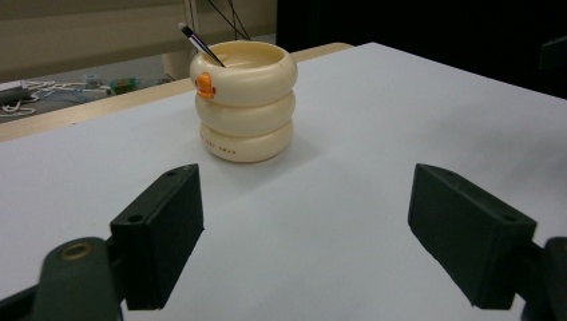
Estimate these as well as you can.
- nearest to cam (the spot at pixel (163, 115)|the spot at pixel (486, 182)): the spot at pixel (486, 182)
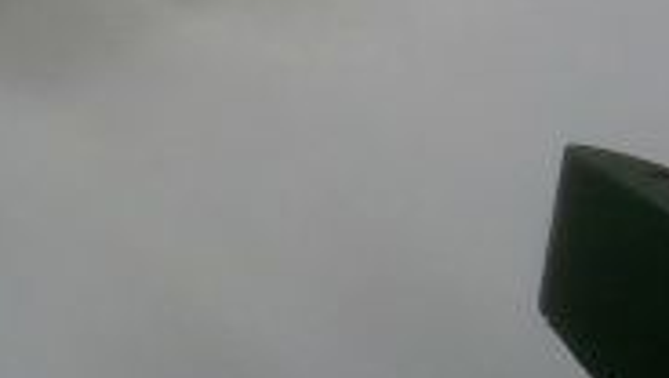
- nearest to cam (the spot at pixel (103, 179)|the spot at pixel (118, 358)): the spot at pixel (118, 358)
